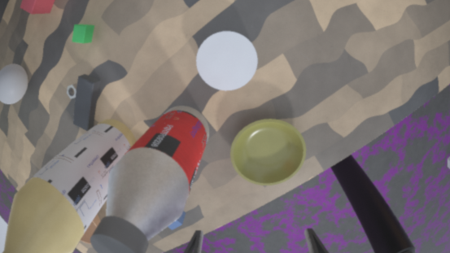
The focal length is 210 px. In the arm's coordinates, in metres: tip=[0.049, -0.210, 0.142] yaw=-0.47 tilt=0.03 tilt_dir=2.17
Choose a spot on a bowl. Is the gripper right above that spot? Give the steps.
Bowl: pixel (268, 152)
Going straight down, the gripper lands at: (251, 157)
Error right in the picture ≈ 0.017 m
Error up in the picture ≈ 0.006 m
Picture right, in the arm's axes = (cos(yaw), sin(yaw)) = (cos(-0.47), sin(-0.47)) = (0.892, -0.453)
Picture up, in the arm's axes = (-sin(yaw), cos(yaw)) = (0.453, 0.892)
Move = error right · picture right + error up · picture up = 0.017 · (0.892, -0.453) + 0.006 · (0.453, 0.892) = (0.018, -0.002) m
Goal = tip + move = (0.049, -0.210) + (0.018, -0.002) = (0.067, -0.212) m
Distance to move = √(0.018² + (-0.002)²) = 0.018 m
Lined up (within 0.02 m)? 0.018 < 0.02, so yes
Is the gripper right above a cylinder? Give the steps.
Cylinder: pixel (226, 60)
Going straight down, the gripper lands at: (251, 157)
Error right in the picture ≈ -0.024 m
Error up in the picture ≈ 0.103 m
Picture right, in the arm's axes = (cos(yaw), sin(yaw)) = (cos(-0.47), sin(-0.47)) = (0.892, -0.453)
Picture up, in the arm's axes = (-sin(yaw), cos(yaw)) = (0.453, 0.892)
Move = error right · picture right + error up · picture up = -0.024 · (0.892, -0.453) + 0.103 · (0.453, 0.892) = (0.025, 0.103) m
Goal = tip + move = (0.049, -0.210) + (0.025, 0.103) = (0.074, -0.107) m
Distance to move = √(0.025² + 0.103²) = 0.106 m
Lined up (within 0.02 m)? 0.106 ≥ 0.02, so no
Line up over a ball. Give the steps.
Ball: pixel (16, 85)
Going straight down, the gripper lands at: (251, 157)
Error right in the picture ≈ -0.300 m
Error up in the picture ≈ 0.119 m
Picture right, in the arm's axes = (cos(yaw), sin(yaw)) = (cos(-0.47), sin(-0.47)) = (0.892, -0.453)
Picture up, in the arm's axes = (-sin(yaw), cos(yaw)) = (0.453, 0.892)
Move = error right · picture right + error up · picture up = -0.300 · (0.892, -0.453) + 0.119 · (0.453, 0.892) = (-0.214, 0.242) m
Goal = tip + move = (0.049, -0.210) + (-0.214, 0.242) = (-0.165, 0.032) m
Distance to move = √((-0.214)² + 0.242²) = 0.323 m
Lined up already (within 0.02 m)? 0.323 ≥ 0.02, so no
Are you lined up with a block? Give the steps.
Block: pixel (85, 102)
Going straight down, the gripper lands at: (251, 157)
Error right in the picture ≈ -0.185 m
Error up in the picture ≈ 0.074 m
Picture right, in the arm's axes = (cos(yaw), sin(yaw)) = (cos(-0.47), sin(-0.47)) = (0.892, -0.453)
Picture up, in the arm's axes = (-sin(yaw), cos(yaw)) = (0.453, 0.892)
Move = error right · picture right + error up · picture up = -0.185 · (0.892, -0.453) + 0.074 · (0.453, 0.892) = (-0.131, 0.150) m
Goal = tip + move = (0.049, -0.210) + (-0.131, 0.150) = (-0.082, -0.060) m
Distance to move = √((-0.131)² + 0.150²) = 0.199 m
Lined up (within 0.02 m)? 0.199 ≥ 0.02, so no
